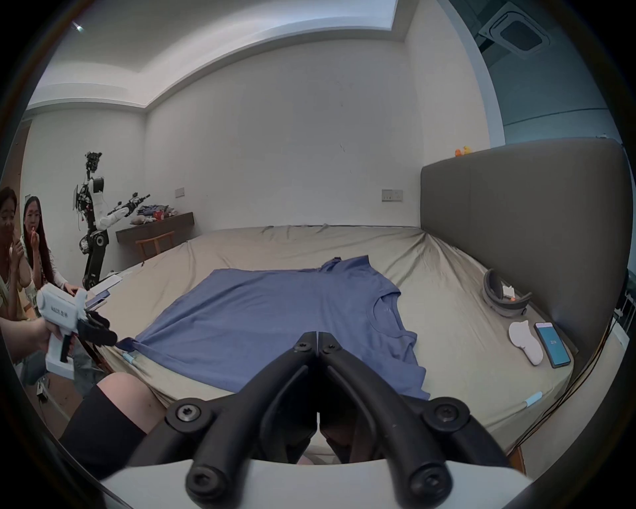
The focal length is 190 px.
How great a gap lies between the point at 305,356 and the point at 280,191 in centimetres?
161.5

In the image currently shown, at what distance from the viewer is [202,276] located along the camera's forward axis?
27.71 inches

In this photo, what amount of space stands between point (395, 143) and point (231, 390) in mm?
1697

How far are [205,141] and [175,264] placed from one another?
140.0cm

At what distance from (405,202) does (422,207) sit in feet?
0.482

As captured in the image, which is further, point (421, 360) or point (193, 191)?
point (193, 191)

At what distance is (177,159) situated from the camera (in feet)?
5.135

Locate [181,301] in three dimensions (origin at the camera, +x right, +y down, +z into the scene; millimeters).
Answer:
(-454, 155, 504)

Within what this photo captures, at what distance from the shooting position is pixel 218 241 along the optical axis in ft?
4.216

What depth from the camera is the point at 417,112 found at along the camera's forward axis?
1117 mm

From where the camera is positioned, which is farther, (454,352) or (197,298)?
(197,298)

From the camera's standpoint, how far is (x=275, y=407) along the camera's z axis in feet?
0.166

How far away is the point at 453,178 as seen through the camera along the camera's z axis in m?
0.792

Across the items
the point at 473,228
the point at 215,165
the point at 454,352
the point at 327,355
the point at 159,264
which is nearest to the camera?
the point at 327,355

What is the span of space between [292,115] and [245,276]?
1.407 meters

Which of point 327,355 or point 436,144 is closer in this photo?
point 327,355

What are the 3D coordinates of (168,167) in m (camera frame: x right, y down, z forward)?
(-1.769, -1.038, 1.605)

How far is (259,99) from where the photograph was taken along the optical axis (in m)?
1.277

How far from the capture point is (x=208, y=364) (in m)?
0.290

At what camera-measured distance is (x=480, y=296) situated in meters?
0.426

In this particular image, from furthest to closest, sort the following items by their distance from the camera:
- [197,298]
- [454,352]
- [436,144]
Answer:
[436,144] → [197,298] → [454,352]

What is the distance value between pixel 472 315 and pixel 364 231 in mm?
991

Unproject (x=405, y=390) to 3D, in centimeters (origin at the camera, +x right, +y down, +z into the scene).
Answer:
(13.1, 20.2, 21.4)
